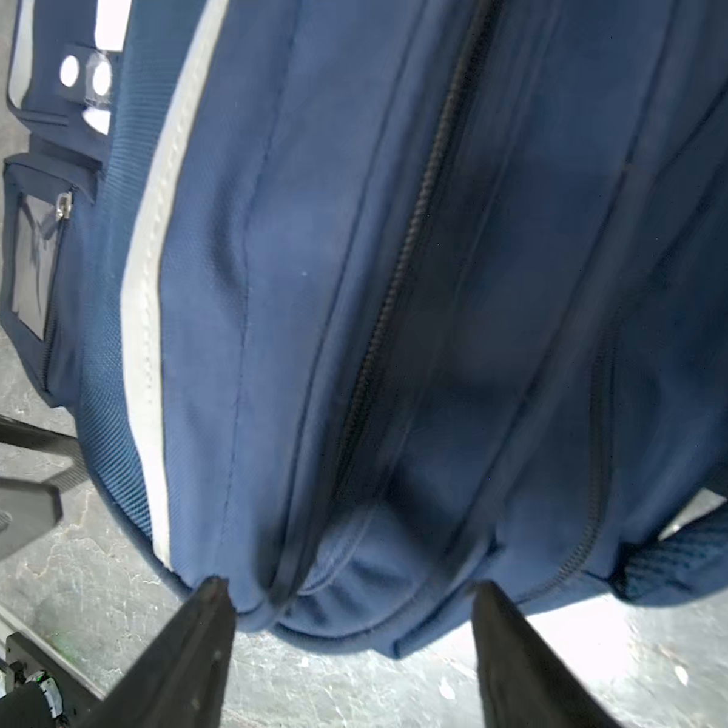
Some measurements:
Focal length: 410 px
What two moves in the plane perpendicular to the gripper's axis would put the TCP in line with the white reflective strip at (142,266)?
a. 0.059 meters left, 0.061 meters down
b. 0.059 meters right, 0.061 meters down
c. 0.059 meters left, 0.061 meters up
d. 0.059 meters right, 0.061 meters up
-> c
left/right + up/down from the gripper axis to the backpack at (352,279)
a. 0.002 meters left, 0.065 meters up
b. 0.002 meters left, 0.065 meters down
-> a
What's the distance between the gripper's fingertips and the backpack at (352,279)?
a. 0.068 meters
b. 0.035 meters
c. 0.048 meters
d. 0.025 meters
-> a
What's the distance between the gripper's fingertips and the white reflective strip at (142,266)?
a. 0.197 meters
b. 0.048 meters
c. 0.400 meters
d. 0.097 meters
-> d
